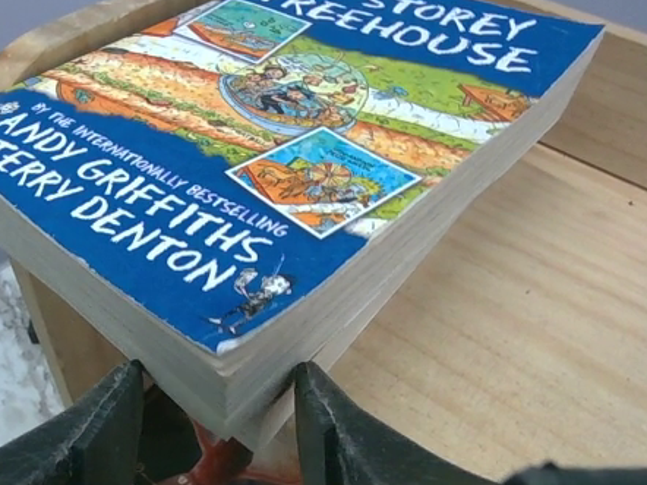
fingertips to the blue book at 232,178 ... 0.052 meters
